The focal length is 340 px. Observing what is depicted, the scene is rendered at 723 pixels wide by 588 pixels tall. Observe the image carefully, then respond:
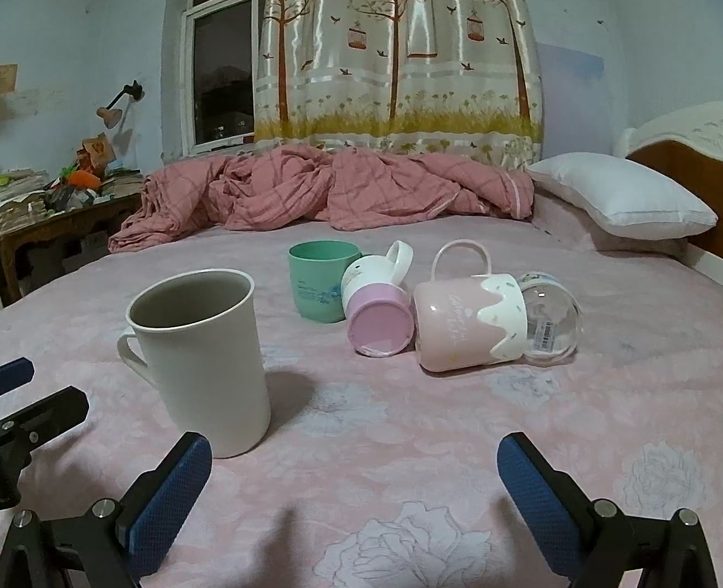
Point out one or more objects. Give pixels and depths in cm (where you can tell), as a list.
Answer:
- white mug (205, 359): 16.9 cm
- clear glass (552, 320)
- white-and-pink mug (376, 309): 31.5 cm

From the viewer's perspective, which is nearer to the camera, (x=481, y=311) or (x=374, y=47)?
(x=481, y=311)

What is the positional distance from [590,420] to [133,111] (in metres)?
2.237

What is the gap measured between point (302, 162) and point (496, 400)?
1.136 metres

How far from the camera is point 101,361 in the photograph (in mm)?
318

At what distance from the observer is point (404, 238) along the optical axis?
858 millimetres

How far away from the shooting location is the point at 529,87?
1.061 meters

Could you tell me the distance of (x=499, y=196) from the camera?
1.090 metres

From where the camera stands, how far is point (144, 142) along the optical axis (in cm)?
149.2

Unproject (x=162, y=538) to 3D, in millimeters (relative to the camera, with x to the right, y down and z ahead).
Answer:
(-54, 64, 62)

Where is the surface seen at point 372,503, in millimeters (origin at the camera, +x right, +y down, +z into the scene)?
(6, 111, 157)

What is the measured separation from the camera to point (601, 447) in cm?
17.4

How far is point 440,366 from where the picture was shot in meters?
0.283

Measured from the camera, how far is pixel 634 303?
0.425 meters

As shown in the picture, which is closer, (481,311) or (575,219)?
(481,311)

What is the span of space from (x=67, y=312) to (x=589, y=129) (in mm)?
1833

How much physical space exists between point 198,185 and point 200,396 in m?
1.150

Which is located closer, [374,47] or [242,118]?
[374,47]
